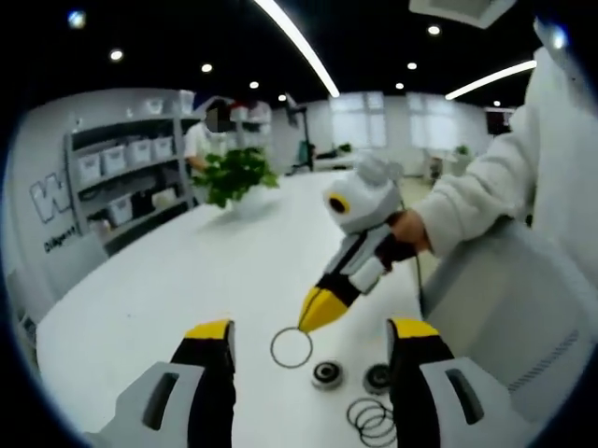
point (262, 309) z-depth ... 33.4 cm
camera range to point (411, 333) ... 8.1 cm
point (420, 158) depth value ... 429.2 cm
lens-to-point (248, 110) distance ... 338.8 cm
